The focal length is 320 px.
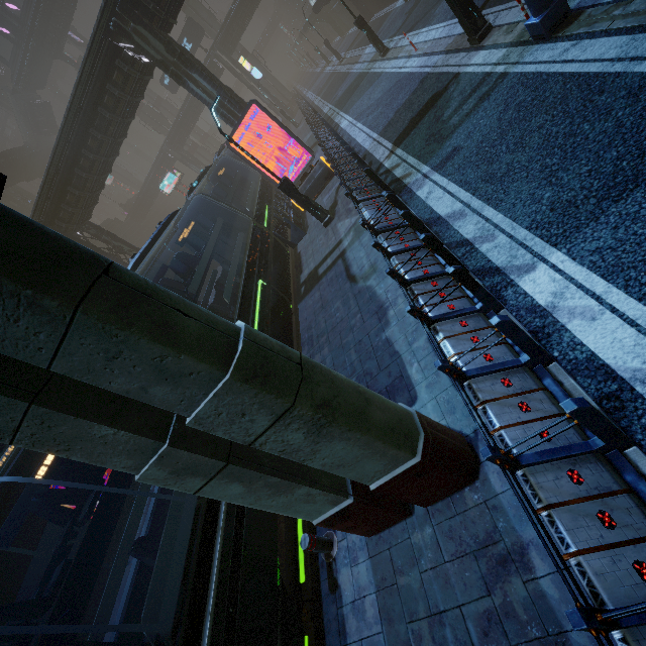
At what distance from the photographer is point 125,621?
18.4ft

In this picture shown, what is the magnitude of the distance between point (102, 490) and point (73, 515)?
1.71 m

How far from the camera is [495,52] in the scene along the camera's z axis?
934cm

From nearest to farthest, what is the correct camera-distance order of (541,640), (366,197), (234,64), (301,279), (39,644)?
(541,640), (39,644), (366,197), (301,279), (234,64)

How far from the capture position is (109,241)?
25.4 metres

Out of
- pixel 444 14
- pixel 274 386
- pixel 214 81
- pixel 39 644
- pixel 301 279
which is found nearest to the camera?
pixel 274 386

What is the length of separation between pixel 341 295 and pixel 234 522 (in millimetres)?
6293

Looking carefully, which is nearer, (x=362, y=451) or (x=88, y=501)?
(x=362, y=451)

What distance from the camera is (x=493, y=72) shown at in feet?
29.2

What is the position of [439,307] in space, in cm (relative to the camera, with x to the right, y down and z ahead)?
(196, -26, 542)

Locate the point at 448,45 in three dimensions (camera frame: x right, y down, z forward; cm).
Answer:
(480, -1058, 1233)

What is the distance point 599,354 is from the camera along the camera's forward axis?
3871mm

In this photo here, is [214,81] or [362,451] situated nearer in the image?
[362,451]

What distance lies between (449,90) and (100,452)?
13075 mm

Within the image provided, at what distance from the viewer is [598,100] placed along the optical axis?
5.65 metres

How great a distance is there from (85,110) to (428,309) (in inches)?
883

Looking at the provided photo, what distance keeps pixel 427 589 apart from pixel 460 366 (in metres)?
2.87

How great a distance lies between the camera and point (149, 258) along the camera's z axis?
87.0 feet

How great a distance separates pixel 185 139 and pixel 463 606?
54839mm

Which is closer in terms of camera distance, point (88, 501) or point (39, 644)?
point (39, 644)

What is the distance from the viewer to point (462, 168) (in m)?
7.87

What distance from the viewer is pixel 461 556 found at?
400 cm

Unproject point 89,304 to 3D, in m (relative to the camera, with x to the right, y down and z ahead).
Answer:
(-1.58, -0.13, 2.18)
